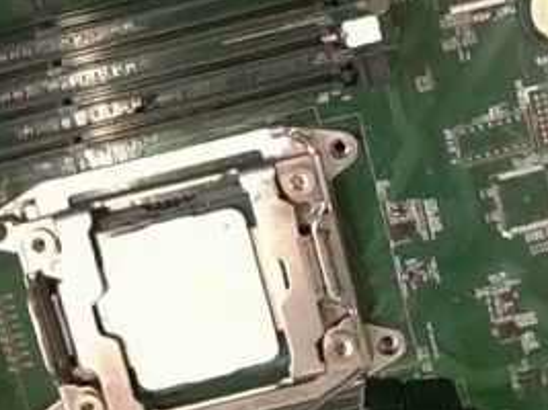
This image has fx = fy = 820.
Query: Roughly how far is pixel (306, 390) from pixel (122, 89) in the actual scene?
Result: about 10 cm
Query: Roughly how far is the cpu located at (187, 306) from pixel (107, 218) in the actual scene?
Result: about 3 cm
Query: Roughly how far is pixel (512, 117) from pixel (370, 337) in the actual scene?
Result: about 7 cm
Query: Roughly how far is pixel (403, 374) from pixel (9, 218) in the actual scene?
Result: about 12 cm
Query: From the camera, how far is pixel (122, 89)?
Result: about 22 cm
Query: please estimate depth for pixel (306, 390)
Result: about 23 cm
